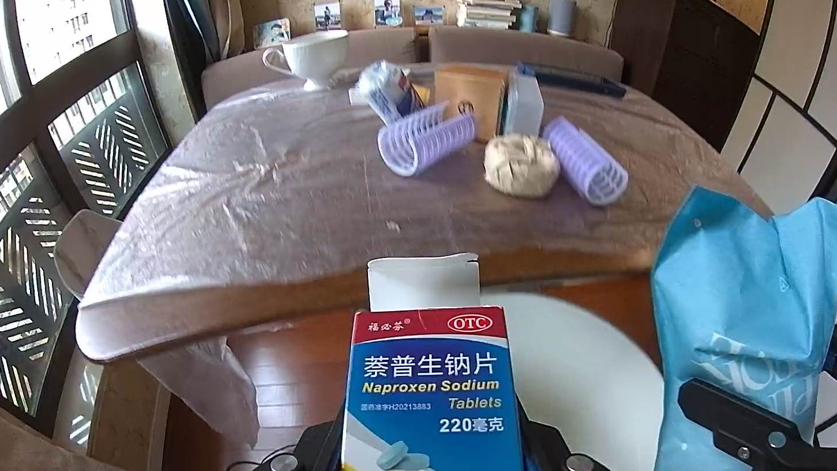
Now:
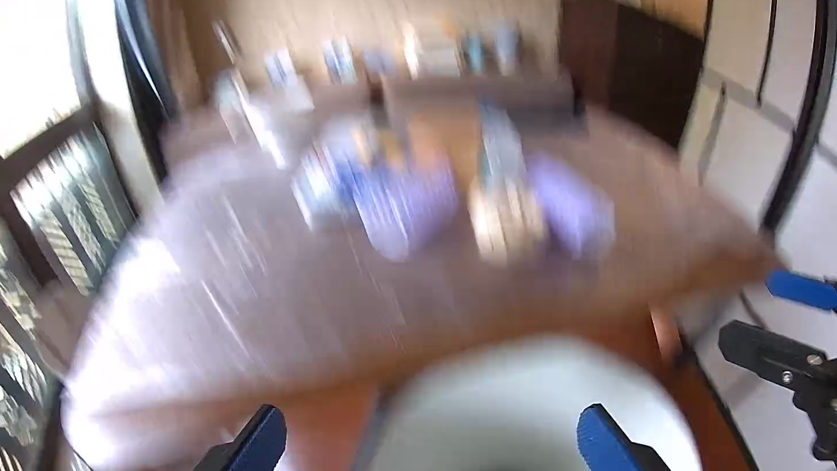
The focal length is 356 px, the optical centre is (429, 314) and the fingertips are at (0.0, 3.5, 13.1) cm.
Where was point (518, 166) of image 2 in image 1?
[536, 113]
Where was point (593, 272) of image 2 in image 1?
[598, 214]
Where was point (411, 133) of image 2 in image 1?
[445, 76]
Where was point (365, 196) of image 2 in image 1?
[385, 121]
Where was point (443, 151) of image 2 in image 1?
[468, 94]
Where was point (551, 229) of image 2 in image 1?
[565, 172]
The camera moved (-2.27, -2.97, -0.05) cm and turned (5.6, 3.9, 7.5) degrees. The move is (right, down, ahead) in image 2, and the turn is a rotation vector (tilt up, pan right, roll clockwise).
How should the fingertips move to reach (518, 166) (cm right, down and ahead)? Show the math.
Same point in image 1: (536, 113)
Lens distortion: too large to triangulate
Depth by eye ≈ 23.9 cm
Right of the camera ≈ 6.5 cm
Down from the camera ≈ -10.9 cm
Offset = (right, down, depth) − fingertips = (6.5, -10.9, 23.9) − (0.0, 3.5, 13.1) = (6.5, -14.4, 10.8) cm
Would the fingertips close on that exact spot? no
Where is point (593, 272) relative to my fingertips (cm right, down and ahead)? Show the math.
Same point in image 1: (598, 214)
Lens distortion: too large to triangulate
Depth by eye ≈ 22.7 cm
Right of the camera ≈ 11.4 cm
Down from the camera ≈ -2.9 cm
Offset = (right, down, depth) − fingertips = (11.4, -2.9, 22.7) − (0.0, 3.5, 13.1) = (11.4, -6.4, 9.6) cm
Would the fingertips close on that exact spot? no
